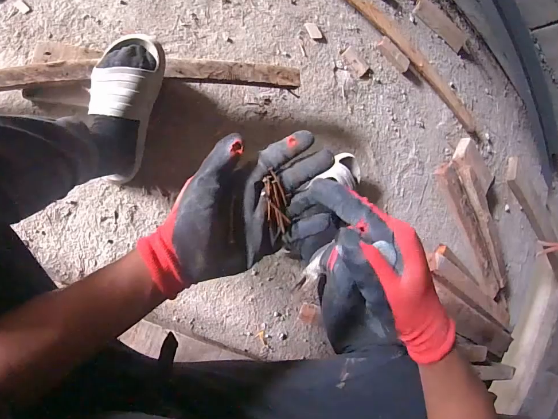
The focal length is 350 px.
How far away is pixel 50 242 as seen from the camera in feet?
1.88

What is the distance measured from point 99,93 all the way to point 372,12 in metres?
0.76

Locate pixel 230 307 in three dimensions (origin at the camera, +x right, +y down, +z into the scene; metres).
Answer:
(-0.099, 0.212, 0.737)

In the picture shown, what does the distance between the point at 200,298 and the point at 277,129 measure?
0.41 m

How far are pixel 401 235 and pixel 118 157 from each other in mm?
464

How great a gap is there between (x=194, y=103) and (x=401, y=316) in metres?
0.59

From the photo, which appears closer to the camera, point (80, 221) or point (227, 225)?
point (227, 225)

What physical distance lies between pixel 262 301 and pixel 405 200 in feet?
1.65

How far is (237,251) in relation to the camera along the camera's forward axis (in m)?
0.33

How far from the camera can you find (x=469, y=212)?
99.9 centimetres

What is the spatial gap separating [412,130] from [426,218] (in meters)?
0.26

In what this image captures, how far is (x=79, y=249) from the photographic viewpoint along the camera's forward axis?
23.63 inches

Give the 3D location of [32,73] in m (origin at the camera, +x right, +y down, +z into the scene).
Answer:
(-0.422, -0.258, 0.483)

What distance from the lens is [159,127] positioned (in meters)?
0.66

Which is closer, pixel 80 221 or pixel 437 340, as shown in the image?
pixel 437 340

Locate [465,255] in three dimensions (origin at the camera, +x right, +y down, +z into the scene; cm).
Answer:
(66.2, 14.4, 109.5)

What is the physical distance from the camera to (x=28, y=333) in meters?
0.23

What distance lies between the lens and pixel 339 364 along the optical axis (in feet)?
1.36

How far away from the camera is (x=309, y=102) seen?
81.5 centimetres

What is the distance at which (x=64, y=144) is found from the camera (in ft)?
1.23
